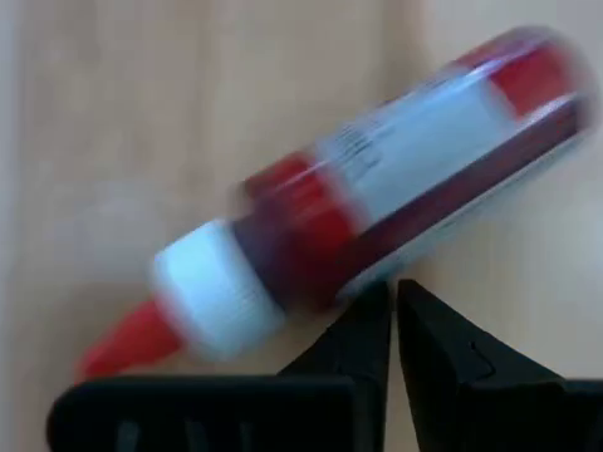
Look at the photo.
> What is the separation between the fingertips and the red bottle?
Options: 2.0 centimetres | 4.2 centimetres | 9.0 centimetres
4.2 centimetres
